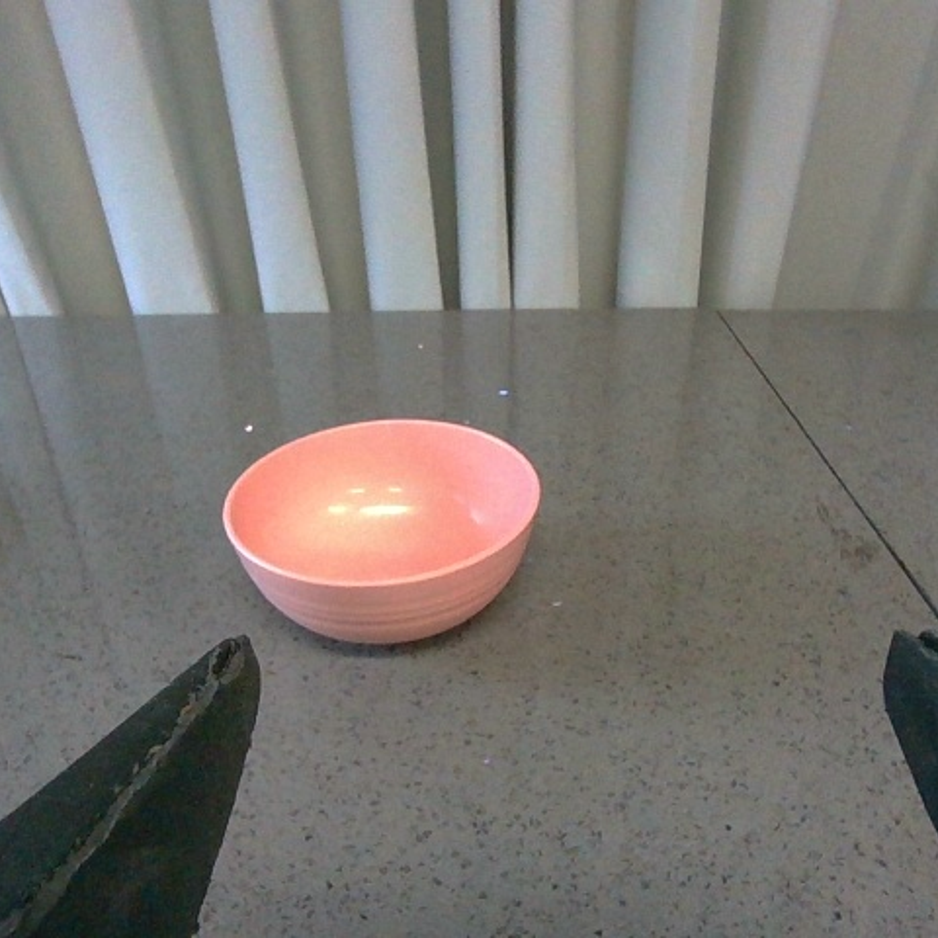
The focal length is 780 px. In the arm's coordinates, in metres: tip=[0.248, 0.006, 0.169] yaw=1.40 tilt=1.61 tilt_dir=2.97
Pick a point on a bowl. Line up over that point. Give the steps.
Bowl: pixel (382, 526)
Going straight down, the gripper lands: below the picture
Error right in the picture ≈ -0.064 m
Error up in the picture ≈ 0.256 m
Picture right, in the arm's axes = (cos(yaw), sin(yaw)) = (cos(1.40), sin(1.40)) = (0.170, 0.985)
Picture up, in the arm's axes = (-sin(yaw), cos(yaw)) = (-0.985, 0.170)
Move = error right × picture right + error up × picture up = -0.064 × (0.170, 0.985) + 0.256 × (-0.985, 0.170) = (-0.263, -0.020) m
New position = tip + move = (0.248, 0.006) + (-0.263, -0.020) = (-0.015, -0.014) m
Distance to move = √((-0.263)² + (-0.020)²) = 0.264 m
Already lined up (within 0.02 m)? 0.264 ≥ 0.02, so no
